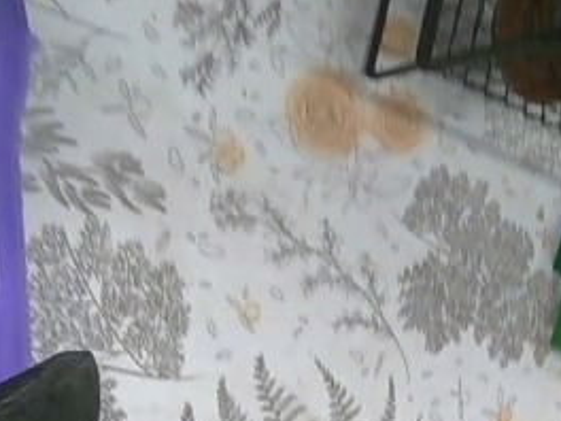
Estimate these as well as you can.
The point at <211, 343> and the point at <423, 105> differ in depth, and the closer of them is the point at <211, 343>.
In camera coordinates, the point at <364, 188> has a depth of 38.0 centimeters.
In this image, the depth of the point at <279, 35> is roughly 35.9 centimeters.
